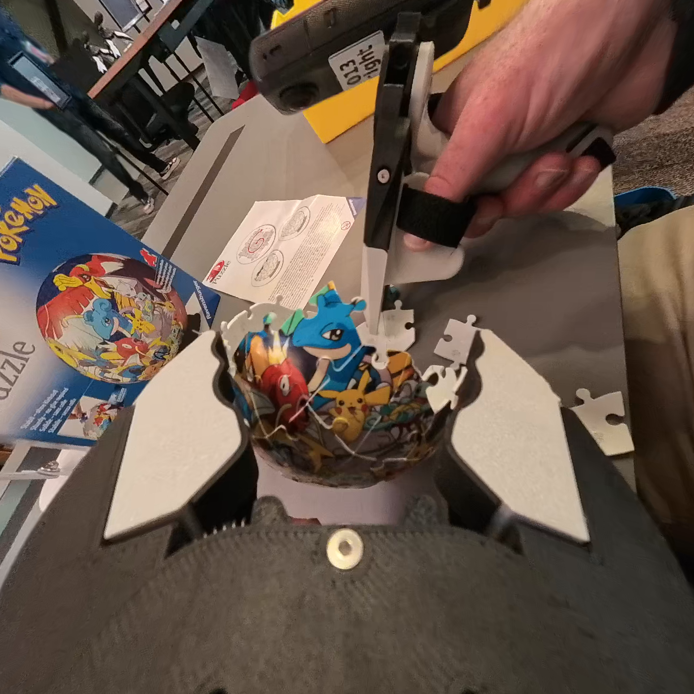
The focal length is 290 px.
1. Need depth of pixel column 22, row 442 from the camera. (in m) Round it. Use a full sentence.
The range from the camera to pixel column 22, row 442 is 0.21 meters.
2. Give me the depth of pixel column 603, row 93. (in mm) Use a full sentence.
The camera sees pixel column 603, row 93 at a depth of 129 millimeters.
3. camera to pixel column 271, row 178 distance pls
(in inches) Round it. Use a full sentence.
From the viewpoint of this photo, pixel column 271, row 178 is 17 inches away.
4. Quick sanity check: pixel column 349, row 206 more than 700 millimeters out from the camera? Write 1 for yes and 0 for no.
0
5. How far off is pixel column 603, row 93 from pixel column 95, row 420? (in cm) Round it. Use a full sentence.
The vector from pixel column 95, row 420 to pixel column 603, row 93 has a length of 38 centimeters.
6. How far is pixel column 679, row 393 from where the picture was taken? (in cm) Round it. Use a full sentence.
The distance from the camera to pixel column 679, row 393 is 16 centimeters.
